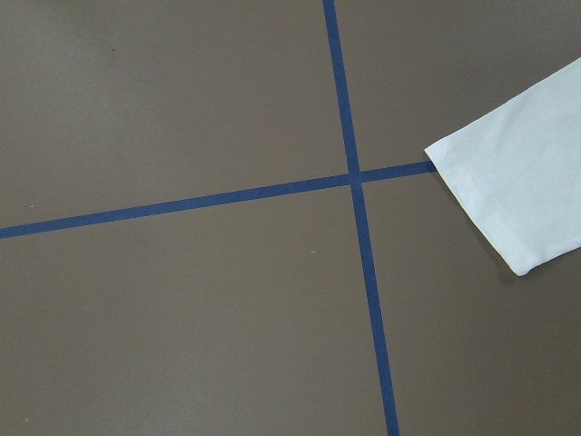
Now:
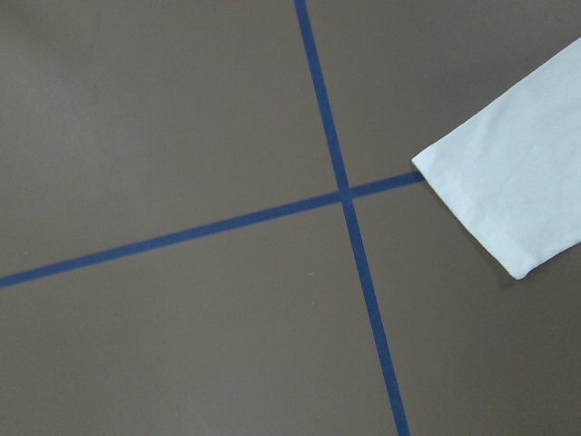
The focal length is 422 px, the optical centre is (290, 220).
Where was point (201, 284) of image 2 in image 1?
[203, 254]
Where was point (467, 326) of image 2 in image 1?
[464, 319]
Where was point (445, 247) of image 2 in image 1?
[449, 238]
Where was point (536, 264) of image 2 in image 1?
[538, 263]
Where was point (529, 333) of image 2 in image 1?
[525, 331]
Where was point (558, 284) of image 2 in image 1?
[558, 285]
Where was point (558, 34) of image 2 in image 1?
out of view
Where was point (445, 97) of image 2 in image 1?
[464, 90]
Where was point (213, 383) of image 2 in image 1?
[206, 353]
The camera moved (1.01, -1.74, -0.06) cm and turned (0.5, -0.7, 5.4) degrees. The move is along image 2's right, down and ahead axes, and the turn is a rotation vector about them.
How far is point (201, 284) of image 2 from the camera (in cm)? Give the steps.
In image 1: (203, 254)
Lens distortion: small
With the camera's turn undone = (203, 254) rotated by (-0.5, 0.7, -5.4) degrees = (212, 265)
Disparity in y = 265 - 284 = -19 px
Pixels from centre = 265 - 220 = 45 px
Depth = (focal length * move down - pixels from centre * move ahead) / disparity = (422 * (-1.74) - 45 * (-0.06)) / (-19) = (-734.28 - (-2.7)) / (-19) = -731.58 / (-19) = 38.5 cm
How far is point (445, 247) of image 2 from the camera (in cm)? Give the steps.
In image 1: (449, 238)
Lens distortion: small
With the camera's turn undone = (449, 238) rotated by (-0.5, 0.7, -5.4) degrees = (456, 226)
Disparity in y = 226 - 247 = -21 px
Pixels from centre = 226 - 220 = 6 px
Depth = (focal length * move down - pixels from centre * move ahead) / disparity = (422 * (-1.74) - 6 * (-0.06)) / (-21) = (-734.28 - (-0.36)) / (-21) = -733.92 / (-21) = 34.9 cm
